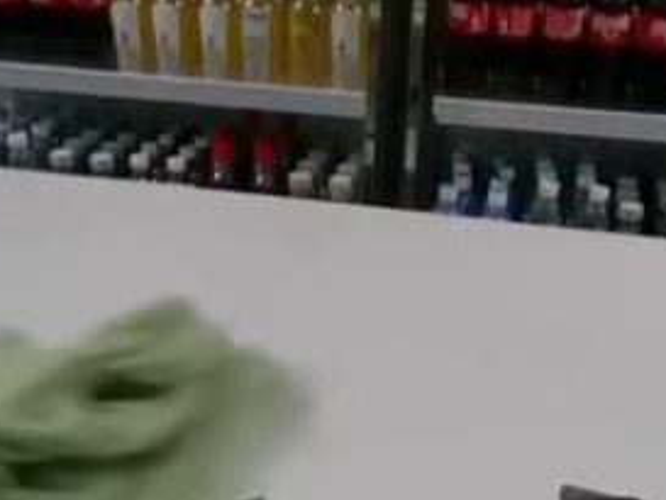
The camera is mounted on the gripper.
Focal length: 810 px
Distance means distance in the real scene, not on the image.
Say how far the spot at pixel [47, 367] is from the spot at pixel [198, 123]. 1299 mm
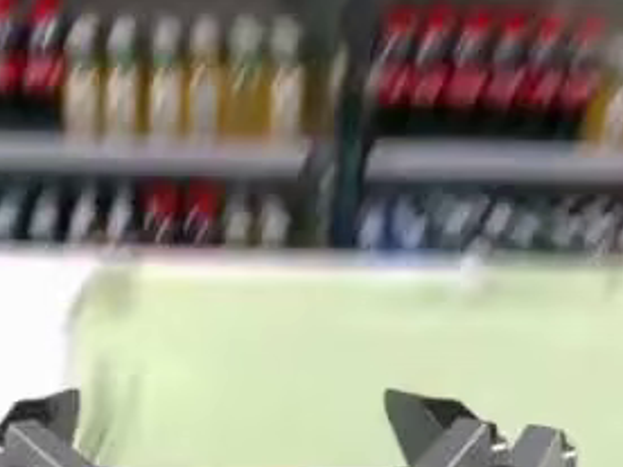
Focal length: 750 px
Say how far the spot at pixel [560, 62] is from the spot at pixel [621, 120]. 152 mm
